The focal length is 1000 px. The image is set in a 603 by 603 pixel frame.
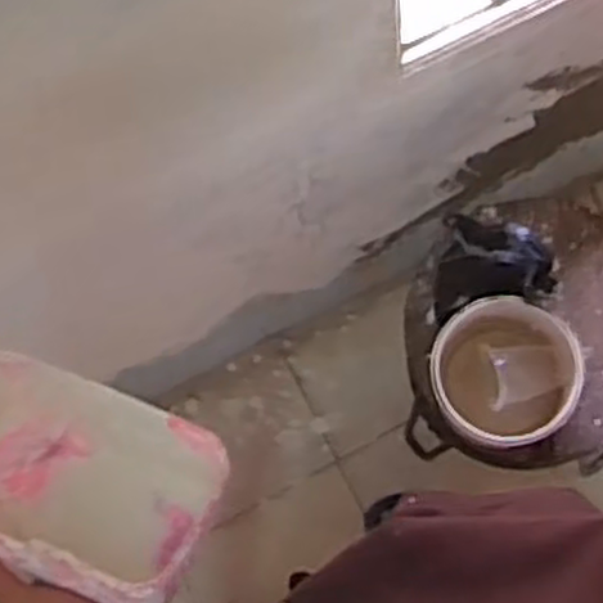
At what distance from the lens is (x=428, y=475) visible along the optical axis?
168.5cm

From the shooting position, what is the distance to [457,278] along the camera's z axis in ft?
4.21

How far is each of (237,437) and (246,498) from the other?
0.10m

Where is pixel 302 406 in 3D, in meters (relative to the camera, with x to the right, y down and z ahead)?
(0.004, 0.168, 1.634)

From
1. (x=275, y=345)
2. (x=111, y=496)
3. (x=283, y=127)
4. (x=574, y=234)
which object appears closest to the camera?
(x=111, y=496)

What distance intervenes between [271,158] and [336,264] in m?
0.47

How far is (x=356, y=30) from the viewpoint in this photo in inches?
32.11

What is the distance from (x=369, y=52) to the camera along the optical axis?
86.6 cm

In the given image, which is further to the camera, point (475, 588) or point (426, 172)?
point (426, 172)

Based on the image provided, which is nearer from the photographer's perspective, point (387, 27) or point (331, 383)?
point (387, 27)

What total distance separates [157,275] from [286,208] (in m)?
0.16

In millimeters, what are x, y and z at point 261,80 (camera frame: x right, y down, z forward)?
(-33, -186, 839)

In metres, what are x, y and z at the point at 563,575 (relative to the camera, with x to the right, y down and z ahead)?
(0.123, 0.128, 0.470)

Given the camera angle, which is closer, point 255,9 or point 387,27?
point 255,9

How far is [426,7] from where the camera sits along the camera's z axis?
3.169ft

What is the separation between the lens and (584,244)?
119.0 cm

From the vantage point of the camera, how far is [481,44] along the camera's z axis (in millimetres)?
978

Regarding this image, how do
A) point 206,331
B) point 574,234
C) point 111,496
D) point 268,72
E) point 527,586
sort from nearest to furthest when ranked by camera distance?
point 527,586 → point 111,496 → point 268,72 → point 574,234 → point 206,331

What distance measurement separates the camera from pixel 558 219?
1203mm

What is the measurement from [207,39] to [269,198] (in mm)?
338

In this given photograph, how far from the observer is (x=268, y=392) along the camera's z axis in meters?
1.64

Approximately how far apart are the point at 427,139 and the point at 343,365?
62.8 centimetres

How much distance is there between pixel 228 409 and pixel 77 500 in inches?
38.57
